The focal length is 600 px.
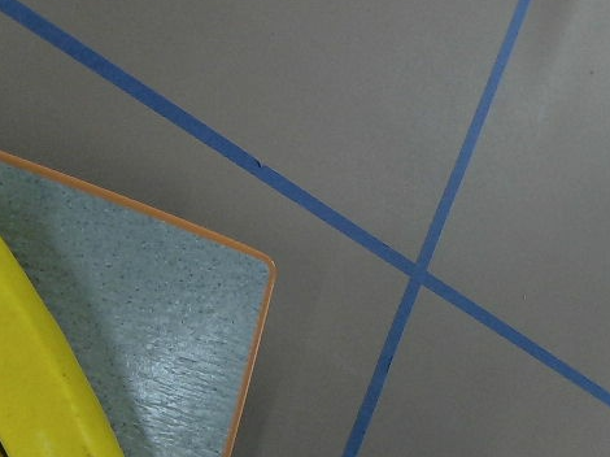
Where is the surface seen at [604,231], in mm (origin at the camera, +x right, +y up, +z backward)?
(252, -3, -506)

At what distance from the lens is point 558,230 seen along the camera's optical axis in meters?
0.482

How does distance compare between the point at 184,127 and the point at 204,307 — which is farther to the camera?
the point at 184,127

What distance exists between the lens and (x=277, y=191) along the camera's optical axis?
0.371m

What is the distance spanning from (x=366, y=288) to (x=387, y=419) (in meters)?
0.086

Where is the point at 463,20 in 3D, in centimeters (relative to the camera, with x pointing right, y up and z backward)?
(12.0, 15.7, -46.0)

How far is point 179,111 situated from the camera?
34.9 cm

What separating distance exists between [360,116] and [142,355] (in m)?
0.217

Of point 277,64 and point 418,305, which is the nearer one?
point 277,64

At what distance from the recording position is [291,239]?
0.372 m

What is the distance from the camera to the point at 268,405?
0.351m

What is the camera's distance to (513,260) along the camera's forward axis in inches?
17.91

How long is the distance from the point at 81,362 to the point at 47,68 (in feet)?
0.517

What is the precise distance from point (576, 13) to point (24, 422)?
52.0cm

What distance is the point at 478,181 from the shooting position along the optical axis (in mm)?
447

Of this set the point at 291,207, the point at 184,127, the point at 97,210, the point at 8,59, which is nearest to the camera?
the point at 97,210

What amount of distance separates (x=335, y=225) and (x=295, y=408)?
0.383 feet

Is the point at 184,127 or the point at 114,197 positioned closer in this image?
the point at 114,197

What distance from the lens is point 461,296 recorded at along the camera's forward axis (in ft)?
1.403

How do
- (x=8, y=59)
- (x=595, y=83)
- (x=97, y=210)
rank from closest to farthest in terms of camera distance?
(x=97, y=210) < (x=8, y=59) < (x=595, y=83)

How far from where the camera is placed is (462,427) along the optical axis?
0.415 meters

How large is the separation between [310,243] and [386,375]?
101 mm

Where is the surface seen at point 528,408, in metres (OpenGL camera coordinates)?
(0.168, -0.135, -0.445)
